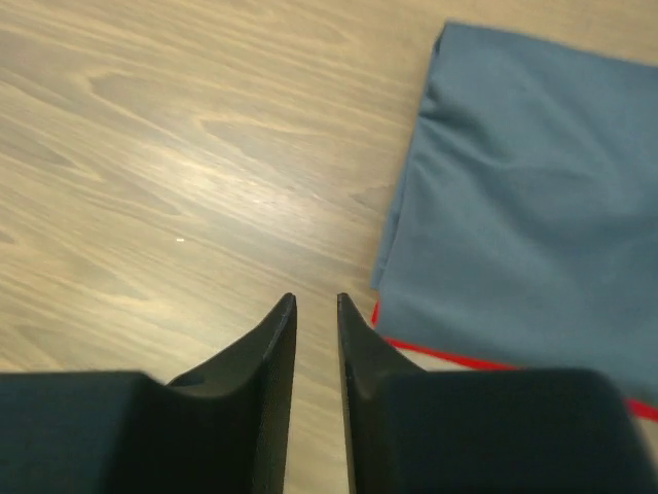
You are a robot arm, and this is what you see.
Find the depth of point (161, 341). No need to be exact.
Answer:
The depth is 32 centimeters.
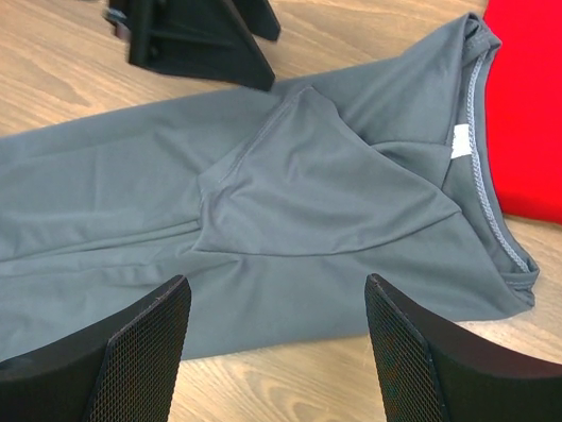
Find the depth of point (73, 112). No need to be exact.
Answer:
The depth is 39 centimeters.
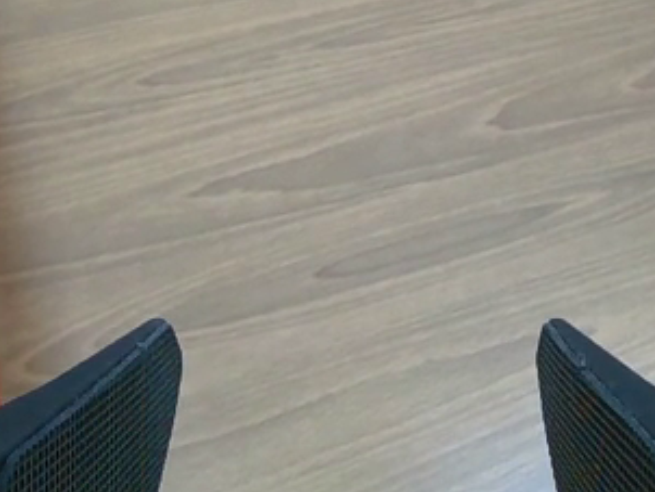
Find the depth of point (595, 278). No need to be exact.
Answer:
The depth is 47 centimeters.
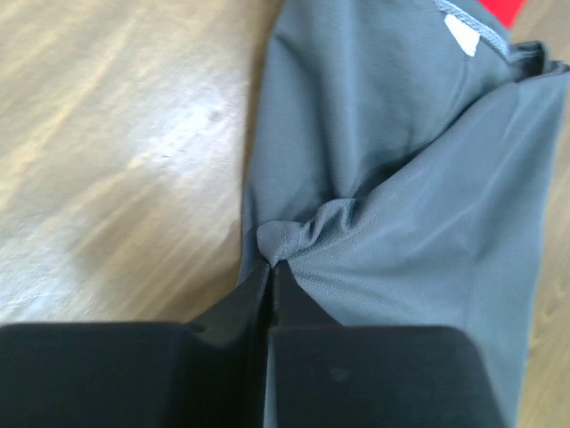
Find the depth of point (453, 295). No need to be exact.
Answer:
The depth is 19 centimeters.
